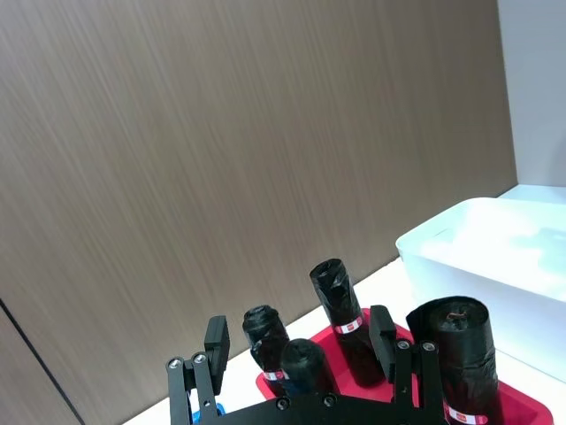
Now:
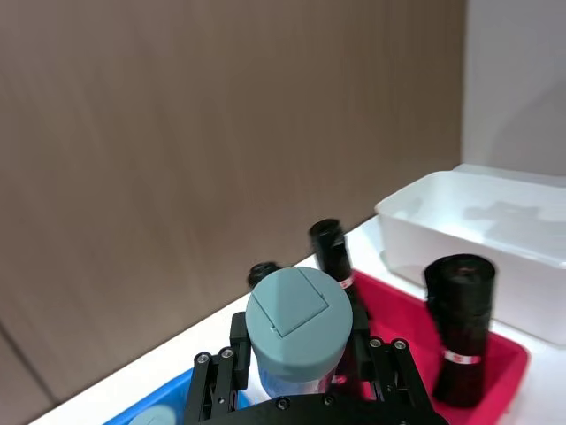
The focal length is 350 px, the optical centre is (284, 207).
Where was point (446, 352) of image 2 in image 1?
[449, 409]
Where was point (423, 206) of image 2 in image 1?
[457, 238]
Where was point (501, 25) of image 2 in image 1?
[540, 35]
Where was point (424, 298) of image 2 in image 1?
hidden
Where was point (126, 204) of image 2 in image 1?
[147, 250]
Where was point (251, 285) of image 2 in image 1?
[245, 329]
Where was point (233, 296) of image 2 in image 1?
hidden
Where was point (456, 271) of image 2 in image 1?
[445, 316]
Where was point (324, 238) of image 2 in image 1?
[323, 279]
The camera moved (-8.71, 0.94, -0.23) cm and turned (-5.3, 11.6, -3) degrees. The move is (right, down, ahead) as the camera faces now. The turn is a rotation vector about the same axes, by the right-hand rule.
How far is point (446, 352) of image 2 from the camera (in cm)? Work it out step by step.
Match in image 1: (449, 409)
Lens distortion: small
Without the rotation = (449, 409) rotated by (5.3, -11.6, 3) degrees = (355, 362)
Parallax in x = 355 - 446 = -91 px
Pixels from centre = 355 - 284 = 71 px
Depth = (focal length × move right - pixels from centre × move ahead) / parallax = (350 × (-8.71) - 71 × (-0.23)) / (-91) = (-3048.5 - (-16.33)) / (-91) = -3032.17 / (-91) = 33.3 cm
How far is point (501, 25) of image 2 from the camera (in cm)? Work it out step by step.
Match in image 1: (540, 35)
Lens distortion: small
Without the rotation = (540, 35) rotated by (5.3, -11.6, 3) degrees = (461, 28)
Parallax in x = 461 - 501 = -40 px
Pixels from centre = 461 - 284 = 177 px
Depth = (focal length × move right - pixels from centre × move ahead) / parallax = (350 × (-8.71) - 177 × (-0.23)) / (-40) = (-3048.5 - (-40.71)) / (-40) = -3007.79 / (-40) = 75.2 cm
